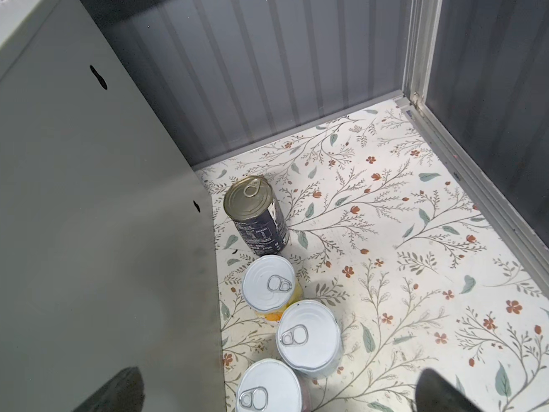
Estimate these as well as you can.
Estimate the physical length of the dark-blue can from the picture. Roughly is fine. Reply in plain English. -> The longest visible dimension of the dark-blue can is 121 mm.
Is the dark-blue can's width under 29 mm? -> No.
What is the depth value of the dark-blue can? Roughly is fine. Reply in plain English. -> The dark-blue can appears at a camera distance of 390 mm.
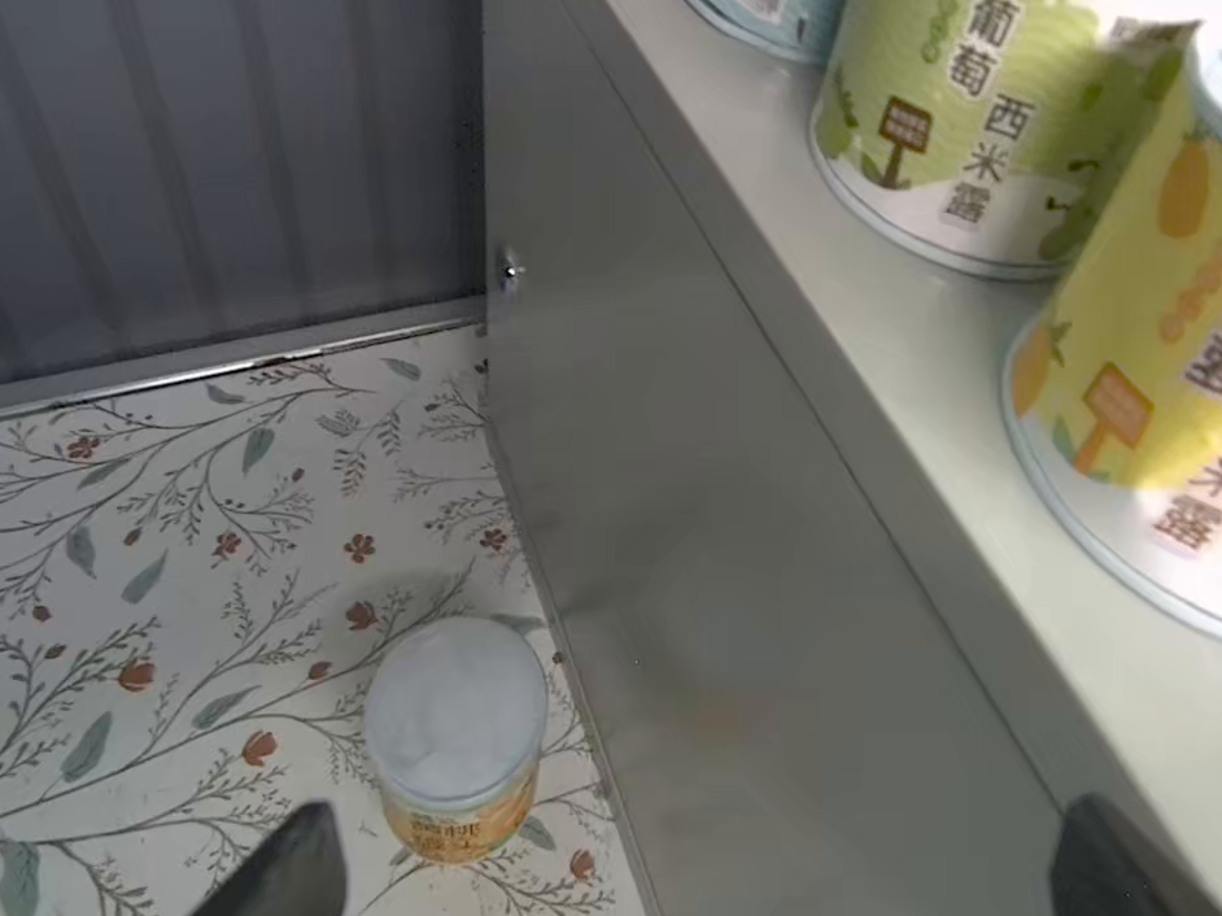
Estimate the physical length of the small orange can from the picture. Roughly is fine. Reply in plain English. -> The longest visible dimension of the small orange can is 105 mm.
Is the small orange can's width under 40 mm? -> No.
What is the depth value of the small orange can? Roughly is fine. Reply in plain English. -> The small orange can appears at a camera distance of 364 mm.
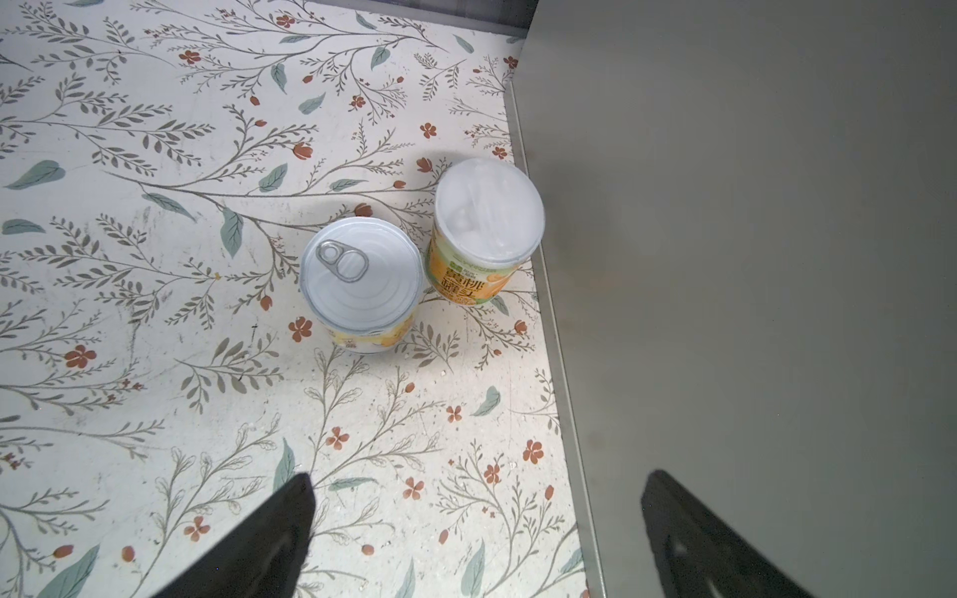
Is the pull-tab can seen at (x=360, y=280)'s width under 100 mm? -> Yes.
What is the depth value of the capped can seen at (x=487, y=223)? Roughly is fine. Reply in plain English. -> The capped can seen at (x=487, y=223) appears at a camera distance of 217 mm.
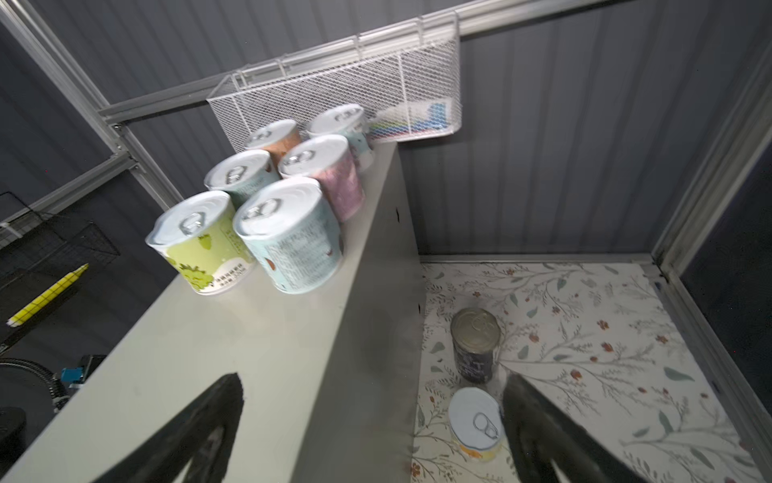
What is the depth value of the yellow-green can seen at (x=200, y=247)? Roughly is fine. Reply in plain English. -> The yellow-green can seen at (x=200, y=247) appears at a camera distance of 228 mm.
